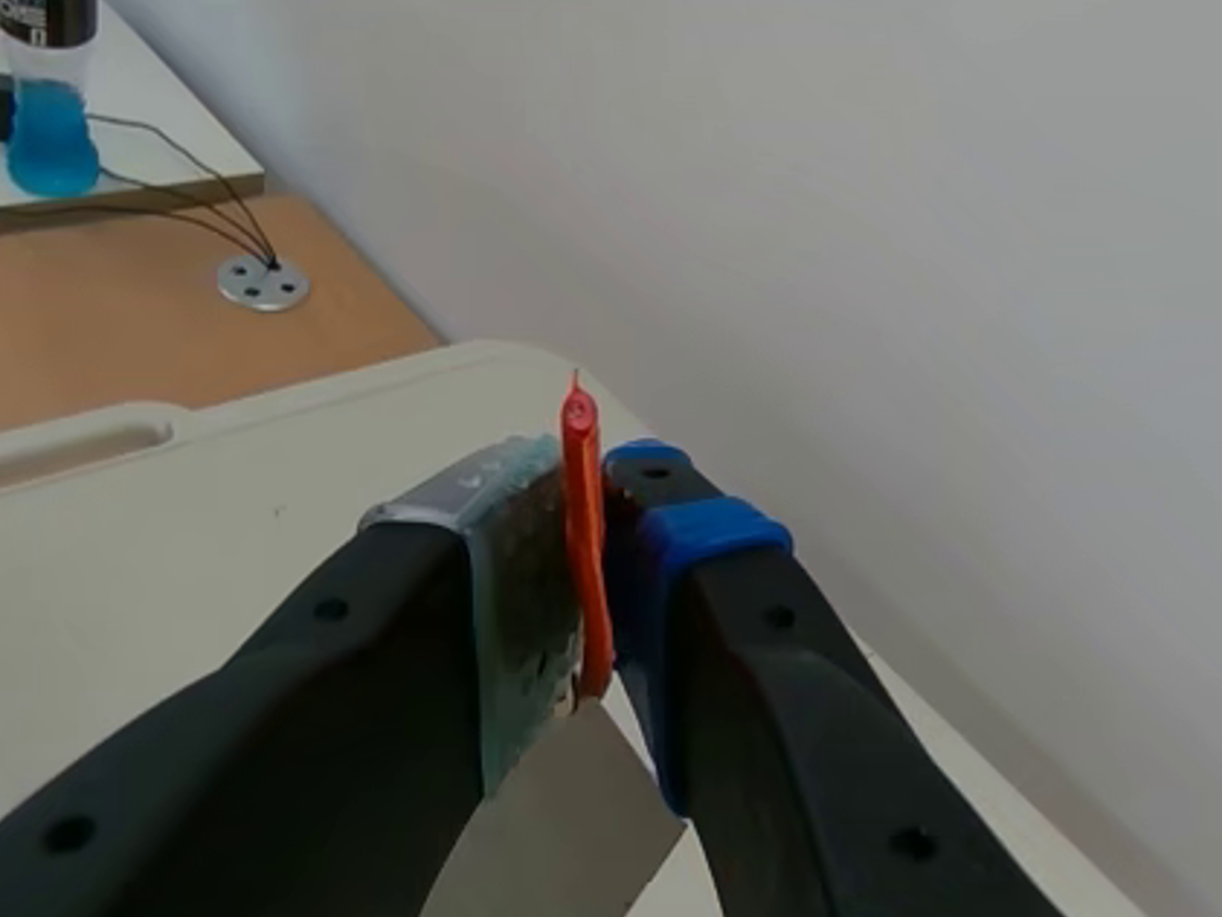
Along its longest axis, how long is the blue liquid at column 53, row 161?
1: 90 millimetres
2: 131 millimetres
1: 90 millimetres

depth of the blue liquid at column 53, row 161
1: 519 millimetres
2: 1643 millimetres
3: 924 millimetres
3: 924 millimetres

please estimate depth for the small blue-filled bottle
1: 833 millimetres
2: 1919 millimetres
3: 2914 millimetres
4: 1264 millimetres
1: 833 millimetres

